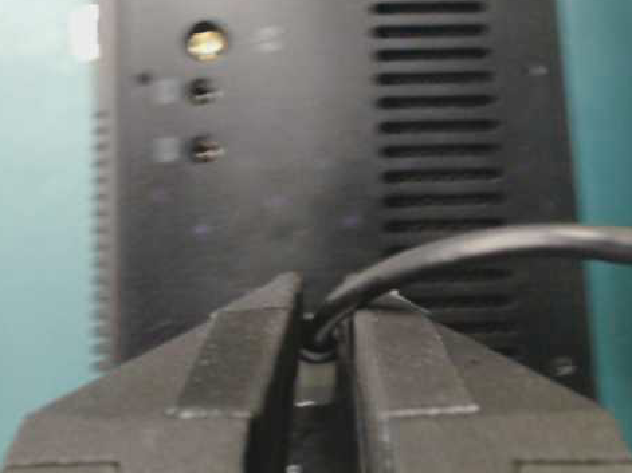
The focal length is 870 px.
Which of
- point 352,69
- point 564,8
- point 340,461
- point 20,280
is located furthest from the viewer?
point 564,8

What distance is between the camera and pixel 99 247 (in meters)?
0.21

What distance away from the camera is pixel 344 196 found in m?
0.21

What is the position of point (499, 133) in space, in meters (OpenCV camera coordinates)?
(0.045, -0.025, 0.214)

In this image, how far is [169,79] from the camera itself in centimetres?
21.5

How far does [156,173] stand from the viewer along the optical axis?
210 millimetres

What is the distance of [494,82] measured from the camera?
0.22 metres

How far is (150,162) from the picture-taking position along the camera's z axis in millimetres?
210

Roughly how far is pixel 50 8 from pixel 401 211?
10.84 inches

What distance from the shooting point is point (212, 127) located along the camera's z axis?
0.698 ft

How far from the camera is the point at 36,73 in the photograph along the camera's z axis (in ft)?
1.35

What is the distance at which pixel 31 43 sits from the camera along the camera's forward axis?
1.365 ft

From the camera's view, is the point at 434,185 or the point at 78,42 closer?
the point at 434,185

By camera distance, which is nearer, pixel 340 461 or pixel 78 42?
pixel 340 461

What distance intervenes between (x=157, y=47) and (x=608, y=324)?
0.868 feet

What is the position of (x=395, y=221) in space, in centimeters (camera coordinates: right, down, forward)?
(1.9, -0.4, 21.0)

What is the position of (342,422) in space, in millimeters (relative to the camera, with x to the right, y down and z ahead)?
(6, 43, 198)

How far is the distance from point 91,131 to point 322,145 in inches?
8.81

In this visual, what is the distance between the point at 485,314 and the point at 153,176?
8.5 centimetres

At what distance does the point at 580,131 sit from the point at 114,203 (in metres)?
0.28

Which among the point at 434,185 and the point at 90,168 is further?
the point at 90,168

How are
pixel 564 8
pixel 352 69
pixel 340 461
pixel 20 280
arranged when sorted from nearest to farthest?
pixel 340 461 → pixel 352 69 → pixel 20 280 → pixel 564 8

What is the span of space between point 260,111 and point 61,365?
217 millimetres
